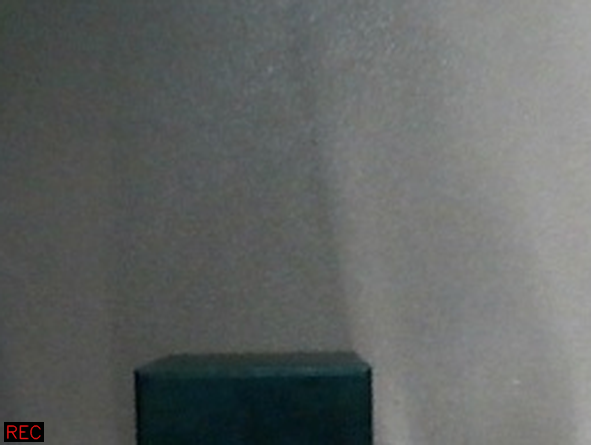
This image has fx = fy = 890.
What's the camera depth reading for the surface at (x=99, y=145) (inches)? The surface at (x=99, y=145) sits about 6.5 inches away.
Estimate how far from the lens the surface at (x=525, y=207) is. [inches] Maybe 6.5 inches.
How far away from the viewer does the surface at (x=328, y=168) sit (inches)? Roughly 6.5 inches from the viewpoint.
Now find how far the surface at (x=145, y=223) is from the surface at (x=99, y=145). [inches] That's roughly 0.6 inches.
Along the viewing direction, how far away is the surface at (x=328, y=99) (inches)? It's about 6.6 inches away.
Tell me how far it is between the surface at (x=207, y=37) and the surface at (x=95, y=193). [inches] Just about 1.4 inches.
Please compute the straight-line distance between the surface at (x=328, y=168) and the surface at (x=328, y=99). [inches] About 0.5 inches apart.
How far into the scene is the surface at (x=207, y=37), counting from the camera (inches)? Estimated at 6.6 inches.
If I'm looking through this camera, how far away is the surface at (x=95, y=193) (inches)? Maybe 6.5 inches.
